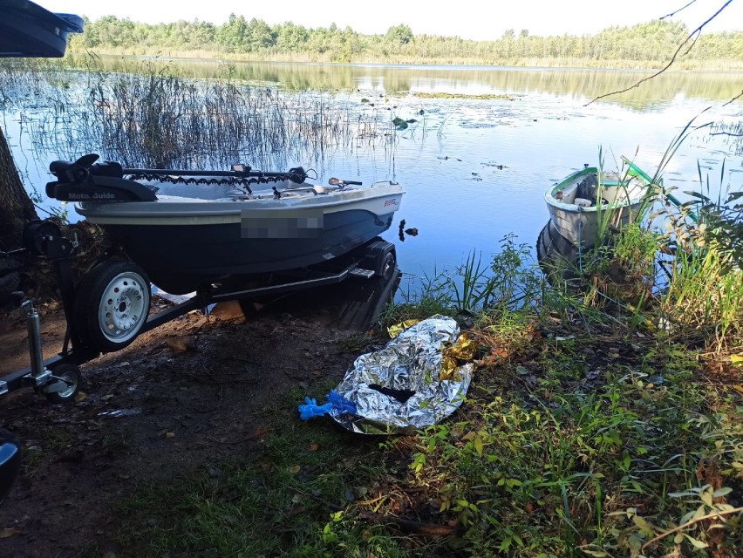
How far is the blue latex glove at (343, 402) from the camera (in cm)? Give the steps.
Opposite edges: (327, 394), (355, 413)
Real size ≈ 19.1 cm
Size in pixels = √((355 - 327)² + (413 - 394)²) = 34 px
Focal length ≈ 530 px
Depth = focal length · real size / size in pixels = 530 · 19.1 / 34 = 297.7 cm
